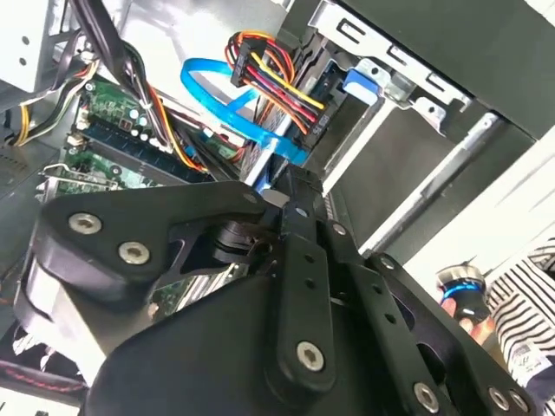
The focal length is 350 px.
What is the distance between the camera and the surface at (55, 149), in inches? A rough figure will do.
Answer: approximately 14 inches
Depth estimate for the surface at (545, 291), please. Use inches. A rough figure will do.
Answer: approximately 21 inches
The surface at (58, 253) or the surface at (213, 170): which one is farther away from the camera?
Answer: the surface at (213, 170)
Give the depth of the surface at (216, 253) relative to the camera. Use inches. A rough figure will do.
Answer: approximately 4 inches
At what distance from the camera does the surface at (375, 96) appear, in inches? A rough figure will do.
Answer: approximately 6 inches
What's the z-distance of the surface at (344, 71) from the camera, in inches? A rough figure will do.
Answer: approximately 7 inches
